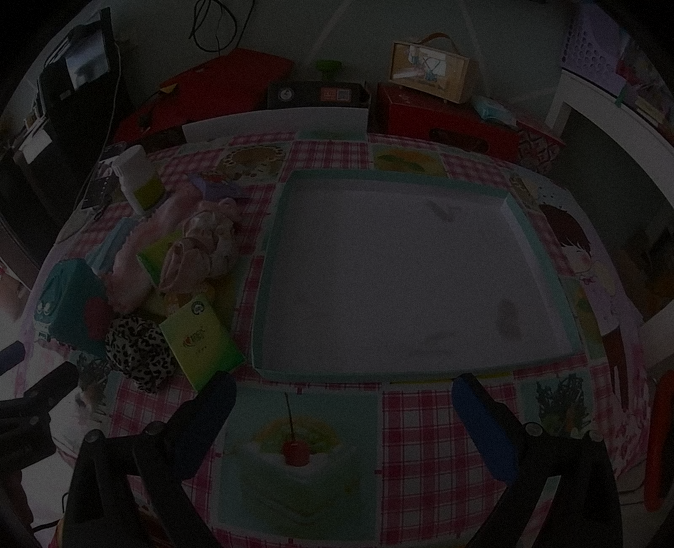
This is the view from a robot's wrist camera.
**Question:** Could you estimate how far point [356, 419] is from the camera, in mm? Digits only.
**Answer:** 172

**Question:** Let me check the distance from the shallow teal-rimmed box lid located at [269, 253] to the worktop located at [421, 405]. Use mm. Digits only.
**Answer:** 176

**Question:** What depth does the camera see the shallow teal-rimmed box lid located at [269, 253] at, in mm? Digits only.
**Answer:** 218

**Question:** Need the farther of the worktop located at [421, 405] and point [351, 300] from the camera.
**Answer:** point [351, 300]

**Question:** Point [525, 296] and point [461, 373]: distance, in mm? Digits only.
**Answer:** 130

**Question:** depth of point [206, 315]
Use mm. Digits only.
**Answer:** 176

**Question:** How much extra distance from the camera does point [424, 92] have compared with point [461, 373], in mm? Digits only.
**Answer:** 319

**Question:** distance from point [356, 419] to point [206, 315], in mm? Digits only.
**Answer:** 135

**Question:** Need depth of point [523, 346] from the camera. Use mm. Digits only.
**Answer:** 199

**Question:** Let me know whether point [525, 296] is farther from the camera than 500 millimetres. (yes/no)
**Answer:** No.

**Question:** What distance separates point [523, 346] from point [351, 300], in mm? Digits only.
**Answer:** 170

